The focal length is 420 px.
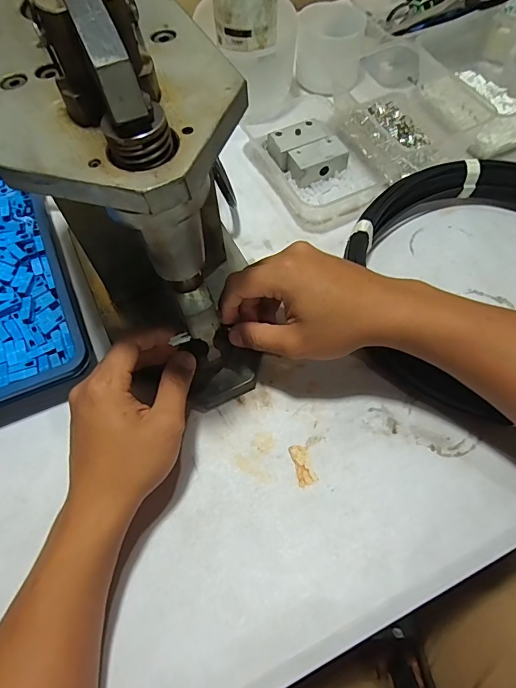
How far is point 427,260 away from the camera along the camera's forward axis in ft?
1.460

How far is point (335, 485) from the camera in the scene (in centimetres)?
33.6

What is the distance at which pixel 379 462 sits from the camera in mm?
343

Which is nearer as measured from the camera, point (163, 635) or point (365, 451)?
point (163, 635)

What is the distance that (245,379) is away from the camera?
0.371m

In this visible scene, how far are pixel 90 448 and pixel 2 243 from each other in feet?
0.886

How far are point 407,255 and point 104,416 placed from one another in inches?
13.37

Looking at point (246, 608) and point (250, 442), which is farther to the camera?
point (250, 442)

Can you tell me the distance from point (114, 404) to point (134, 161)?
15.8 centimetres

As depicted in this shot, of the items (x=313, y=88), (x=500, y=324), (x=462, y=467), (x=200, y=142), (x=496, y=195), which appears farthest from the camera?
(x=313, y=88)

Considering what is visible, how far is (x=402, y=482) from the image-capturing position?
13.16 inches

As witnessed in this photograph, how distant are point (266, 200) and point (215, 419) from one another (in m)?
0.266

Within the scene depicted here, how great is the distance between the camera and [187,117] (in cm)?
21.4

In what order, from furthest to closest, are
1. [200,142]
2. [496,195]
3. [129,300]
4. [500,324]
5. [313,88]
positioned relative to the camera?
[313,88] → [496,195] → [129,300] → [500,324] → [200,142]

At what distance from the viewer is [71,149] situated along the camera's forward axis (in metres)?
0.206

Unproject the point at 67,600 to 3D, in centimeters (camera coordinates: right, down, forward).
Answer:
(-11.1, 15.0, 24.7)

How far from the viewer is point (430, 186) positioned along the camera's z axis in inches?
17.54

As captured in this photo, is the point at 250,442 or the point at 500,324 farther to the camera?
the point at 250,442

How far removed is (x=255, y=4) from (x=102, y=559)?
529 mm

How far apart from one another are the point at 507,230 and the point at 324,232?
19.5 cm

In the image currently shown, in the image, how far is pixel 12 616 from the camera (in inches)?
10.07

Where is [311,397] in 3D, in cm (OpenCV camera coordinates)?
(4.7, 4.8, 37.5)

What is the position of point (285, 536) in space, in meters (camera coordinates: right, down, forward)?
(0.020, 0.145, 0.319)
